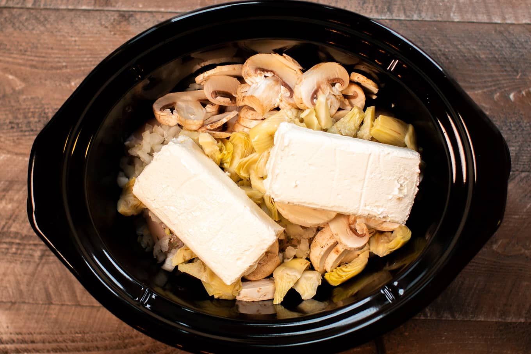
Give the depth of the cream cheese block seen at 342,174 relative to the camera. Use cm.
34.5
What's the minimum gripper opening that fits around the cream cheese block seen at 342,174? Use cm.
5.3
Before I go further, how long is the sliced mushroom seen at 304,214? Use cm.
4.2
